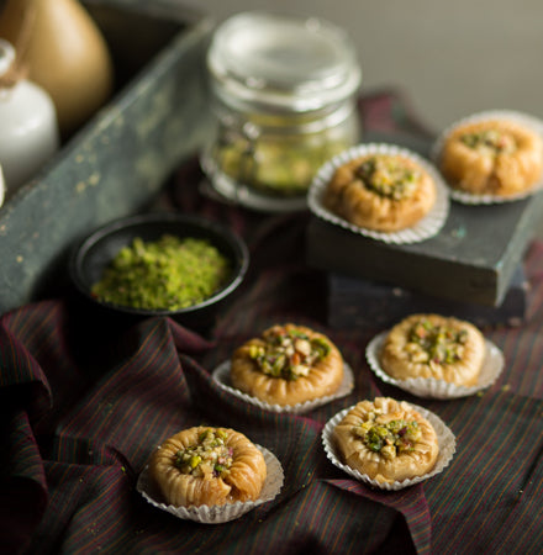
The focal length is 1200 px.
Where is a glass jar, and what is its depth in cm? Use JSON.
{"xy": [278, 106], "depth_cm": 65.7}
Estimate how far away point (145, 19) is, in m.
0.729
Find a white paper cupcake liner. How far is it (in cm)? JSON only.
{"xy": [217, 509], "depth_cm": 51.6}
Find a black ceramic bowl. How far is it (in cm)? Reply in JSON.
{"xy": [153, 231], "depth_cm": 64.9}
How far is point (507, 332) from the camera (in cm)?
62.8
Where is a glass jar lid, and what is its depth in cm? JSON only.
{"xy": [281, 63], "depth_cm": 67.8}
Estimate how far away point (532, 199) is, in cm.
64.0
